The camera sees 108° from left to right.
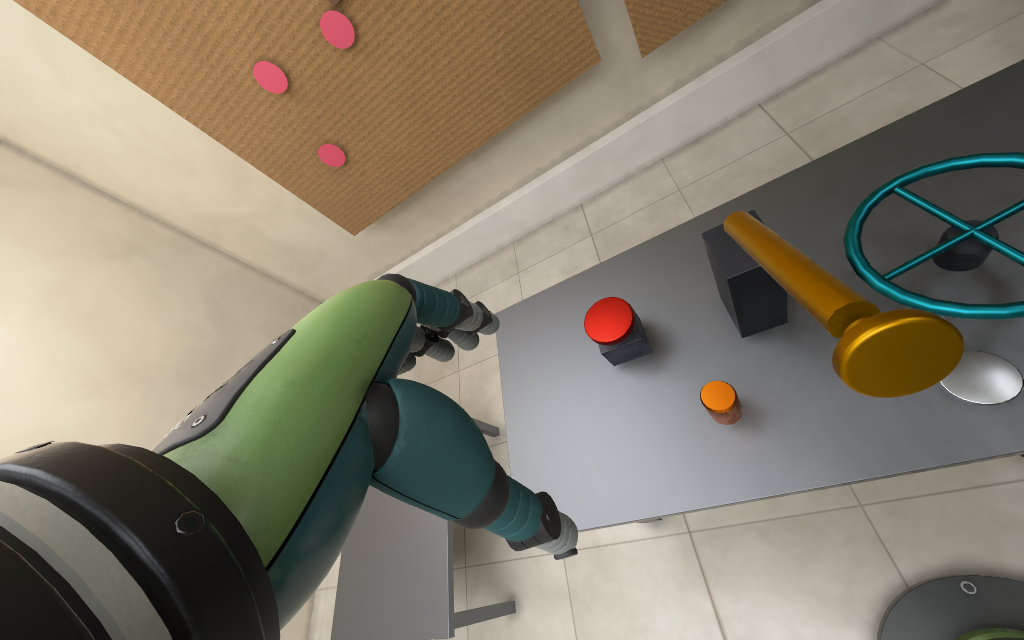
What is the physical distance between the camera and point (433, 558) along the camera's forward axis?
1.359 metres

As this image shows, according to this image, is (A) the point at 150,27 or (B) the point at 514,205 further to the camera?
(B) the point at 514,205

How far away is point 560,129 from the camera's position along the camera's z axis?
2035 mm

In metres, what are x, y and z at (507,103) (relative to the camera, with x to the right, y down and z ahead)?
(-0.021, -0.991, 1.719)

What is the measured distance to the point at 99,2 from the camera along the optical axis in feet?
4.246

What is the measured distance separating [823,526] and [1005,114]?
110.3cm

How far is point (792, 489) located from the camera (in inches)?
23.44

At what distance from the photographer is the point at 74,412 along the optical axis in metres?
1.635

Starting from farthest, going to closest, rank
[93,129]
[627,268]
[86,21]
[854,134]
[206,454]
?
[93,129] > [854,134] > [86,21] > [627,268] > [206,454]

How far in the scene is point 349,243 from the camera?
8.286 feet

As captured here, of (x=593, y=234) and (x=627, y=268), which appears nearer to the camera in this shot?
(x=627, y=268)

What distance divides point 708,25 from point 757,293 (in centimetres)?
177.6

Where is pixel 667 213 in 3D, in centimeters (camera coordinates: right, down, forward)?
(80.2, -54.9, 193.7)

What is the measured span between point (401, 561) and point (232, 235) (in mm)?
2188

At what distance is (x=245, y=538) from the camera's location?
2.32 inches

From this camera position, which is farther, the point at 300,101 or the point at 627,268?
the point at 300,101

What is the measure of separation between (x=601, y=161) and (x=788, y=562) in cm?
190.7

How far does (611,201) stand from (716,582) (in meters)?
1.822

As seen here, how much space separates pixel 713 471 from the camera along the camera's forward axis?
26.10 inches

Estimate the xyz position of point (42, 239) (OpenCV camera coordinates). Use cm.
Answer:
(-220.4, -37.8, 176.3)

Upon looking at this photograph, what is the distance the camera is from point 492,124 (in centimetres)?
179.1

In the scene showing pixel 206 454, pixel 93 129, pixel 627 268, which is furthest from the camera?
pixel 93 129

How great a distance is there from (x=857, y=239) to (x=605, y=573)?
136.8cm
